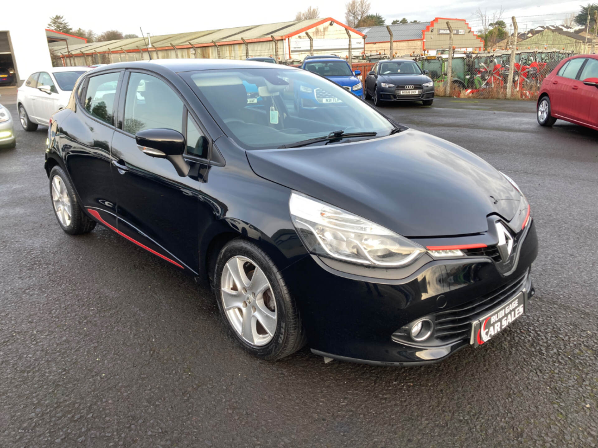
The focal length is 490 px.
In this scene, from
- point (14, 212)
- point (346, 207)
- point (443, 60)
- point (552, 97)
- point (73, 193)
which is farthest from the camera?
point (443, 60)

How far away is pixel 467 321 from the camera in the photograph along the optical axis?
232 centimetres

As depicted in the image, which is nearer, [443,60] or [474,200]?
[474,200]

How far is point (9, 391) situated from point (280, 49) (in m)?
40.8

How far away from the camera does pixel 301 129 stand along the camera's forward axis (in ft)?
10.6

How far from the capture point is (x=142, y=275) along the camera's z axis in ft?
12.6

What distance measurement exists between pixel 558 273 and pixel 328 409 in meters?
2.23

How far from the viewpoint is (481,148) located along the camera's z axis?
859 centimetres

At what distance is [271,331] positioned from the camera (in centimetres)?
260

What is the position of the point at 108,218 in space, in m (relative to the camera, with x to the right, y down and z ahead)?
(-1.51, -0.04, 3.89)

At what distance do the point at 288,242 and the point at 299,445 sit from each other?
0.89 m

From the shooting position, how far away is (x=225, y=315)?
2.90 m

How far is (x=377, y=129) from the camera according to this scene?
3482mm

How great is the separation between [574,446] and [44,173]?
7.81m

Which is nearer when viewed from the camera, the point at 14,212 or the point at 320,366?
the point at 320,366

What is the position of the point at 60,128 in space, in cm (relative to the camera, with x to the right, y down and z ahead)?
(-215, -86, 444)

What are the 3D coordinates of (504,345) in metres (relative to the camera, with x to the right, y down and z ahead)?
(1.14, 0.68, 2.74)

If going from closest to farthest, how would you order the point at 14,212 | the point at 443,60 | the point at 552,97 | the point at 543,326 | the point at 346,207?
the point at 346,207 → the point at 543,326 → the point at 14,212 → the point at 552,97 → the point at 443,60

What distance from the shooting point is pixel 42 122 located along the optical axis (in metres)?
11.8

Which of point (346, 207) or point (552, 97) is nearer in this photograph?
point (346, 207)

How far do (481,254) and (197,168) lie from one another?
162 centimetres

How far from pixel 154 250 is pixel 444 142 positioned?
2.15m

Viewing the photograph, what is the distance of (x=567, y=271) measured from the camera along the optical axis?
362cm
